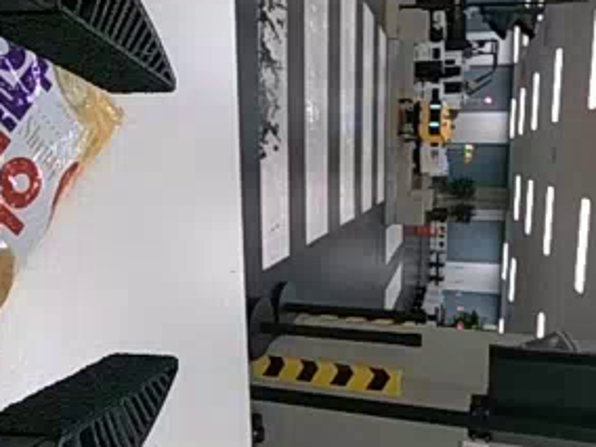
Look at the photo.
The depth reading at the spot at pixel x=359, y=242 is 16.3ft.
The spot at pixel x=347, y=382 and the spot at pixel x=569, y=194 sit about 18.7ft from each other.
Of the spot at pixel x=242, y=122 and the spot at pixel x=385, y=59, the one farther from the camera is the spot at pixel x=385, y=59.
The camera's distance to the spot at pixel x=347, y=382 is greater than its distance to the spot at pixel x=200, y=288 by 5.7ft.
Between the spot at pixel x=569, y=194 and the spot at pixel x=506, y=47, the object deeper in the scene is the spot at pixel x=506, y=47.
